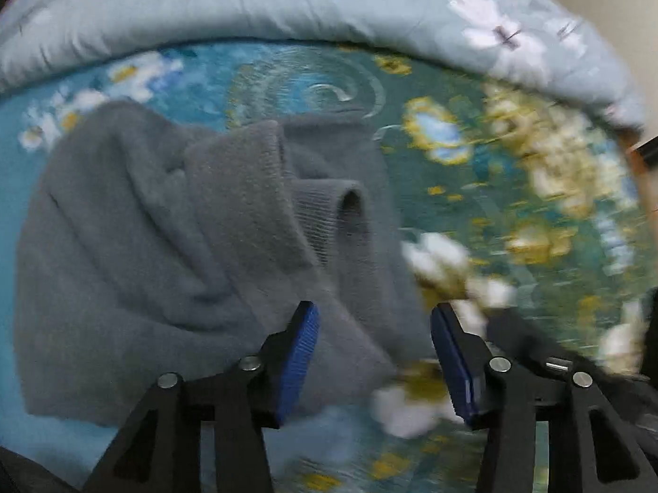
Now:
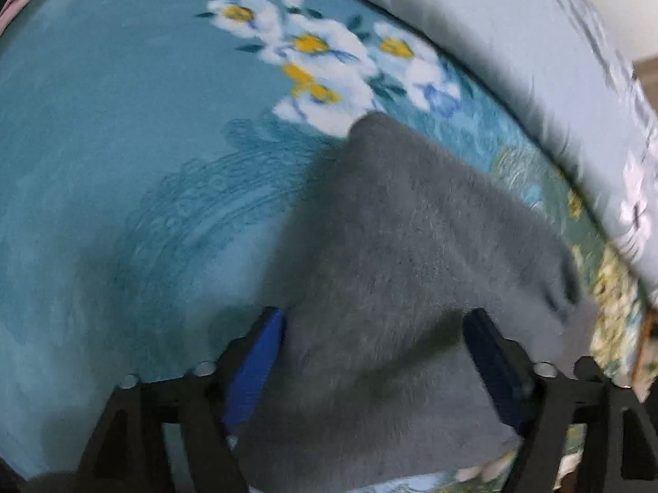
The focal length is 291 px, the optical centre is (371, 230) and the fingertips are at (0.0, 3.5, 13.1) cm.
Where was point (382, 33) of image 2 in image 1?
[112, 73]
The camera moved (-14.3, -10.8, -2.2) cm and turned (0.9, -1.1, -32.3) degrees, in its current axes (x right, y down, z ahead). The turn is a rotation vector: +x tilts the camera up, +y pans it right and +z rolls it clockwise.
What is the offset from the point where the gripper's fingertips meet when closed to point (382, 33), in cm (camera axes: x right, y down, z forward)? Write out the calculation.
Match in image 1: (112, 73)
Lens distortion: too large to triangulate
Depth: about 19.9 cm
Right of the camera: about 1.0 cm
Down from the camera: about -16.3 cm
From the fingertips = (right, down, depth) - fingertips = (1.0, -16.3, 19.9) - (0.0, 3.5, 13.1) = (1.0, -19.8, 6.8) cm
Would closing now pinch that exact spot? no
